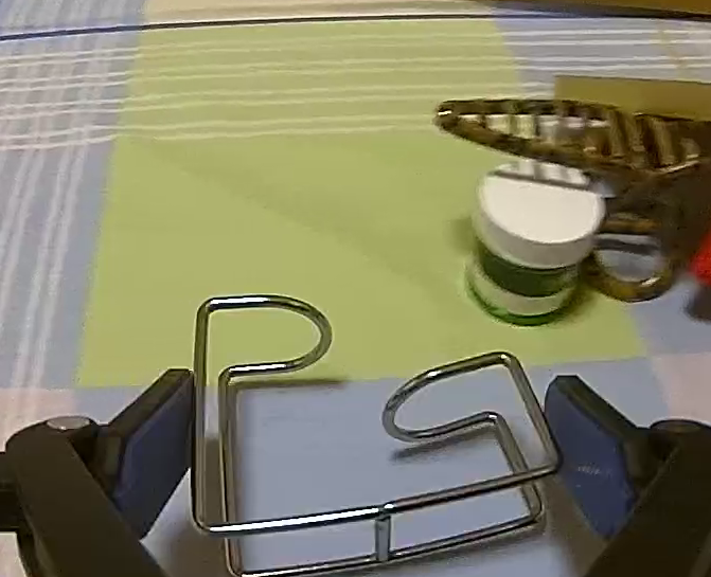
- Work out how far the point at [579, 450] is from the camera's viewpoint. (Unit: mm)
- around 125 mm
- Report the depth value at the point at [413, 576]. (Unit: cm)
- around 16.4 cm
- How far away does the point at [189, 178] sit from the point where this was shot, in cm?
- around 24.2 cm
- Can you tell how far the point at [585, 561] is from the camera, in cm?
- around 16.5 cm
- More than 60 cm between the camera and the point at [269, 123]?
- no
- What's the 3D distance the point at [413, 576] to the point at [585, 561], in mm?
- around 38 mm
